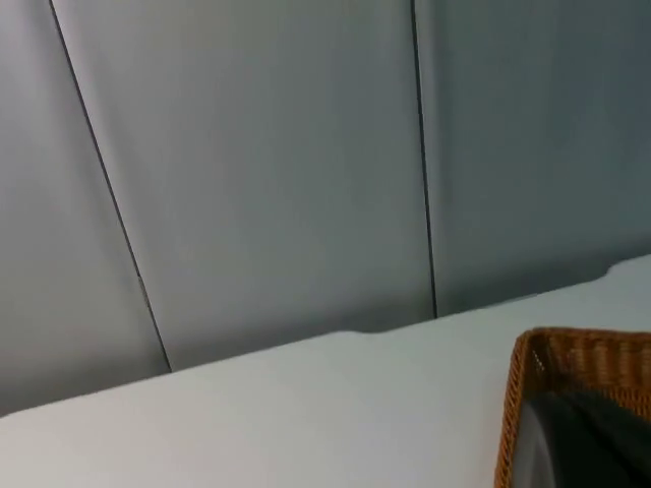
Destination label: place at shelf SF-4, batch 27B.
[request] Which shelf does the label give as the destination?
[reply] Shelf SF-4
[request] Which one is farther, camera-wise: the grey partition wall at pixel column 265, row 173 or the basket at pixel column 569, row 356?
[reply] grey partition wall
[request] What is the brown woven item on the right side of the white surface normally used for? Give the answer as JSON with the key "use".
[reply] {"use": "holding or carrying things"}
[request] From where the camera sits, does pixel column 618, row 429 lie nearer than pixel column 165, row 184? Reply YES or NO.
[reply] YES.
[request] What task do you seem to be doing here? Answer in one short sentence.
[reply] I seem to be working at or near a basket on a white table, but the exact task isn't clear.
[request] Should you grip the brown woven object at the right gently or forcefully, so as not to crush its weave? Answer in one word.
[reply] Gently
